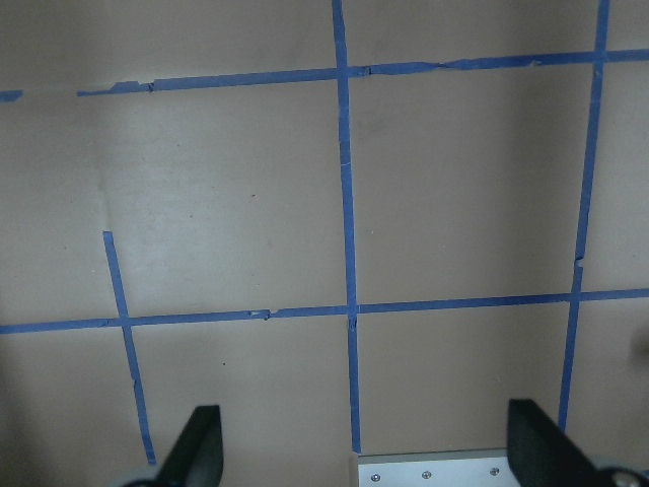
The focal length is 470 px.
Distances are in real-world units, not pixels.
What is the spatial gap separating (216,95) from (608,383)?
52.7 cm

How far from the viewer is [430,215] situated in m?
0.479

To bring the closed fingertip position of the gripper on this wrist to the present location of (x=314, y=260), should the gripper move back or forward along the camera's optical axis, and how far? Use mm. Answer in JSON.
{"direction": "forward", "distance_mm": 333}

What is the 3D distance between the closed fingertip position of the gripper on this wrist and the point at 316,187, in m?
0.331

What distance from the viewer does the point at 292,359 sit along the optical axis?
528 mm

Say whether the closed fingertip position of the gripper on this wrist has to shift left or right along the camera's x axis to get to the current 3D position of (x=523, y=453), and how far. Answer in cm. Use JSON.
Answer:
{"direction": "right", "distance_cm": 4.4}

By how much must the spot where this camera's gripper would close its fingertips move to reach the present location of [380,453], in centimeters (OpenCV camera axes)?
(5.3, 19.3, 40.4)

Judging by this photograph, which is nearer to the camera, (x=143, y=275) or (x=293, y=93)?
(x=293, y=93)

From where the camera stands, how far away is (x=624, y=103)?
17.54 inches

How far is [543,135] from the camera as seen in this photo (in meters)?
0.455

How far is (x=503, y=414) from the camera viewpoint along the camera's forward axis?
54.9cm

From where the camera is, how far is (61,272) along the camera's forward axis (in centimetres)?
49.8

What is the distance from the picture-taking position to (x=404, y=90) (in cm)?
44.3

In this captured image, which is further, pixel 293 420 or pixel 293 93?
pixel 293 420

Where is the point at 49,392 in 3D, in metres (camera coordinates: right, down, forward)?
(-0.319, 0.171, 0.541)

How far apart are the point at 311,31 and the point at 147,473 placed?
53.5 centimetres

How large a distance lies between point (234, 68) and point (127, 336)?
0.308 meters

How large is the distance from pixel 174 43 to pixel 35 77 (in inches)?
5.40

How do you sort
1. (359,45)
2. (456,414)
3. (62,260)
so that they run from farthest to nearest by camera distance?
1. (456,414)
2. (62,260)
3. (359,45)

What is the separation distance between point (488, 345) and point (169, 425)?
14.89 inches

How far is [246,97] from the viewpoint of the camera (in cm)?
44.6

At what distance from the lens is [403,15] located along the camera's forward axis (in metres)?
0.425

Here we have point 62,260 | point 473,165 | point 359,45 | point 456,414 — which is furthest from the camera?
point 456,414

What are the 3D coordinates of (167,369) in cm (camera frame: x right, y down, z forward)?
(-17.9, 14.2, 53.2)

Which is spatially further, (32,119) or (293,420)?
(293,420)

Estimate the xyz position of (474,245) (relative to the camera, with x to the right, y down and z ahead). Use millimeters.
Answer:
(152, 2, 488)

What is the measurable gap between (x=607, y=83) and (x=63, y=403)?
0.669m
